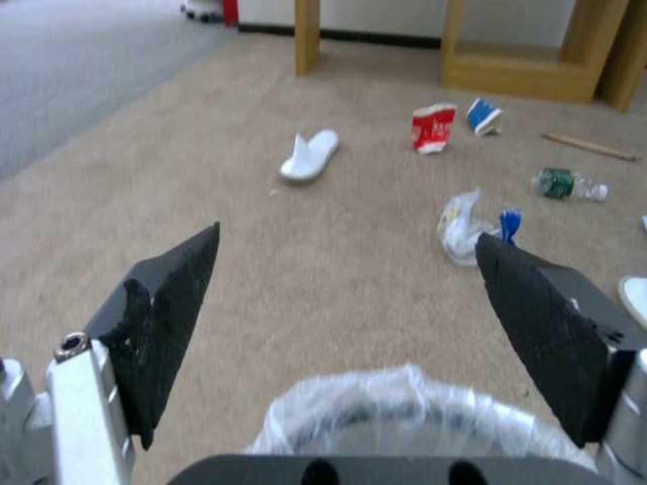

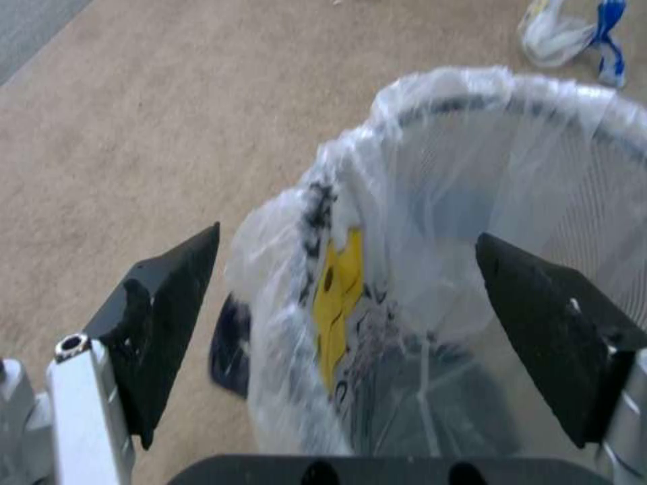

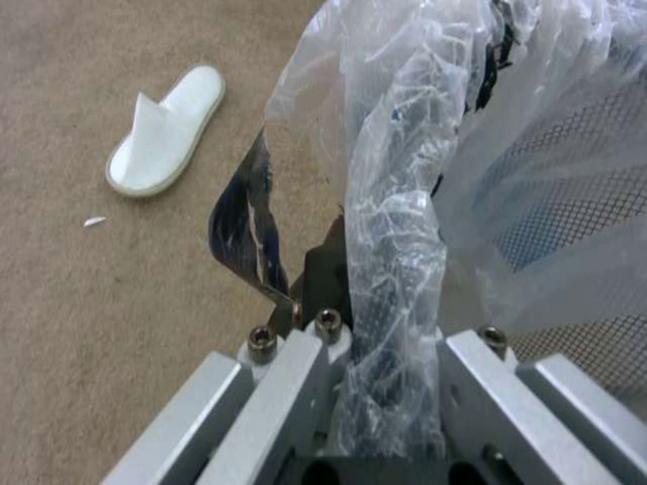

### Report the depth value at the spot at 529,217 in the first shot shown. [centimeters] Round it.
80 cm

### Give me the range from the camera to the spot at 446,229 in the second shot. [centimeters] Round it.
28 cm

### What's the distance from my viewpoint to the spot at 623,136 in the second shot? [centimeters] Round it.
19 cm

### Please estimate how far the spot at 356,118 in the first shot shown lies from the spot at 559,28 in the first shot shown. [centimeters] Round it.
136 cm

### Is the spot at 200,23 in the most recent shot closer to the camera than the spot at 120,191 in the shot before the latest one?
no

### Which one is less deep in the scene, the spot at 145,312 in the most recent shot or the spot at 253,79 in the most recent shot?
the spot at 145,312 in the most recent shot

